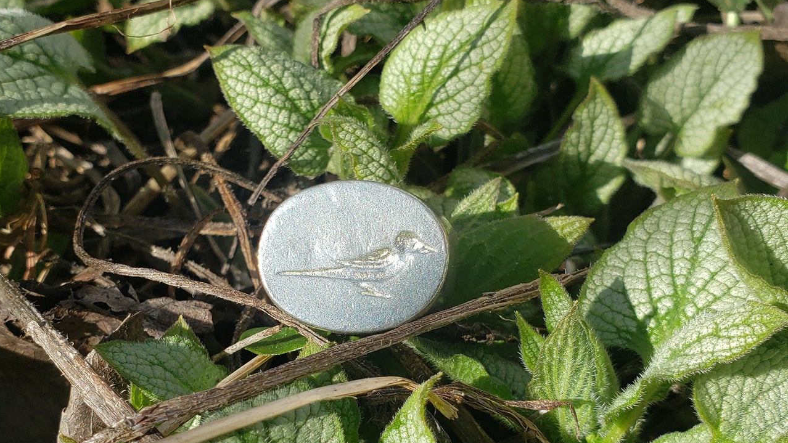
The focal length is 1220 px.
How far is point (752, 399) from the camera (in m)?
0.170
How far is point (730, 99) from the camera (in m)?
0.209
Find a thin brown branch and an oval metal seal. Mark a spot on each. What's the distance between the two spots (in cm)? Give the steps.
Thin brown branch: at (367, 68), depth ≈ 19.3 cm
Oval metal seal: at (353, 256), depth ≈ 17.7 cm
Gap in the image plane ≈ 3.0 cm
Depth gap = 19.3 - 17.7 = 1.6 cm
Total distance = √(gap in the image plane² + depth gap²) = √(3.0² + 1.6²) = 3.4 cm
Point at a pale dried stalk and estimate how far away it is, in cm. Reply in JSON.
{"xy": [187, 441], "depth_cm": 15.9}
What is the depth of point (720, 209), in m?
0.170
